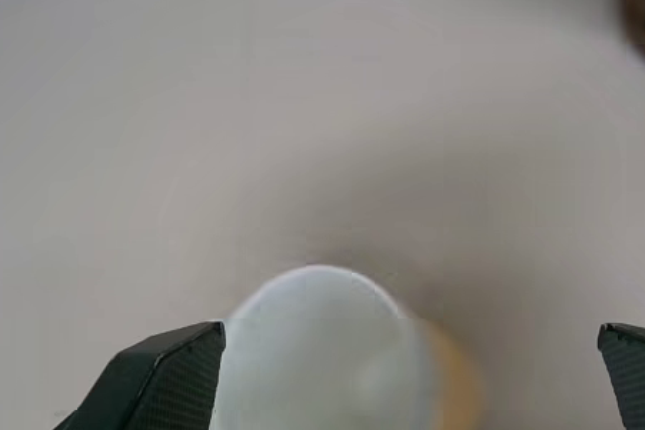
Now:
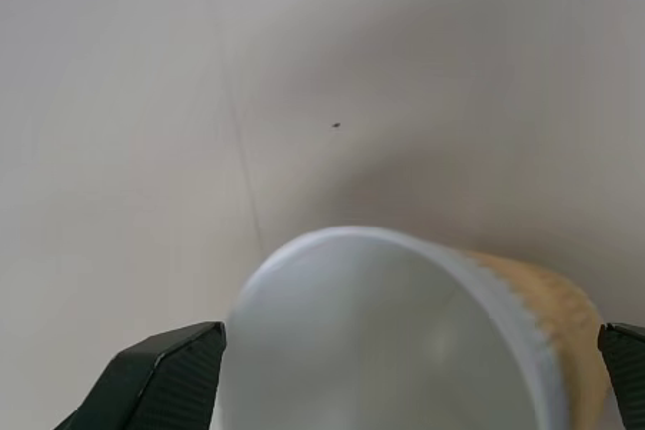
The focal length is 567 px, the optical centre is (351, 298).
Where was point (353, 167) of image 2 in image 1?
[314, 249]
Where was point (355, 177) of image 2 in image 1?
[313, 257]
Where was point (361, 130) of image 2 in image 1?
[324, 224]
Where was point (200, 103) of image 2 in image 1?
[204, 182]
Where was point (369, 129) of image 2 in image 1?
[331, 224]
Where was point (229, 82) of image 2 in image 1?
[231, 171]
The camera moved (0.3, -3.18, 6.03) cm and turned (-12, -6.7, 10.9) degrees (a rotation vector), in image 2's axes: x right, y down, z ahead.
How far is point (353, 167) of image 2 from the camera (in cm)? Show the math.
Match in image 1: (314, 249)
Lens distortion: small
Corrected for the turn = (314, 249) rotated by (12, 6.7, -10.9) degrees = (360, 128)
Parallax in y = 128 - 167 = -39 px
Pixels from centre = 128 - 298 = -170 px
Depth = (focal length * move down - pixels from centre * move ahead) / parallax = (567 * (-3.18) - (-170) * 6.03) / (-39) = (-1803.06 - (-1025.1)) / (-39) = -777.96 / (-39) = 19.9 cm
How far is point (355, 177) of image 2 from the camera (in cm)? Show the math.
Match in image 1: (313, 257)
Lens distortion: small
Corrected for the turn = (313, 257) rotated by (12, 6.7, -10.9) degrees = (360, 137)
Parallax in y = 137 - 177 = -40 px
Pixels from centre = 137 - 298 = -161 px
Depth = (focal length * move down - pixels from centre * move ahead) / parallax = (567 * (-3.18) - (-161) * 6.03) / (-40) = (-1803.06 - (-970.83)) / (-40) = -832.23 / (-40) = 20.8 cm
